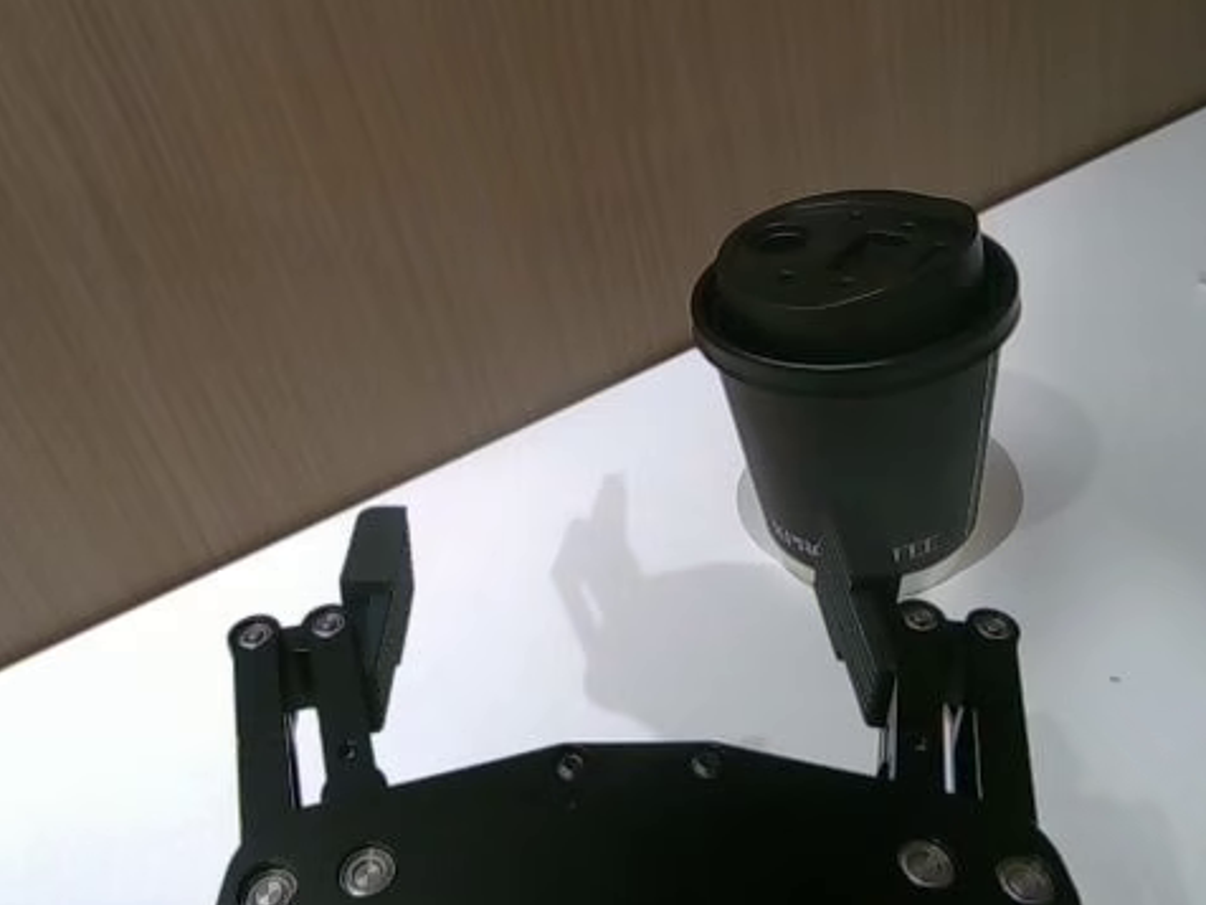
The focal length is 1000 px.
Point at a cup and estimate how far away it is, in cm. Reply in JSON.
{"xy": [860, 389], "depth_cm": 25.0}
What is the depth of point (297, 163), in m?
0.343
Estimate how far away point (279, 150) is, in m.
0.339
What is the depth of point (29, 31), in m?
0.293
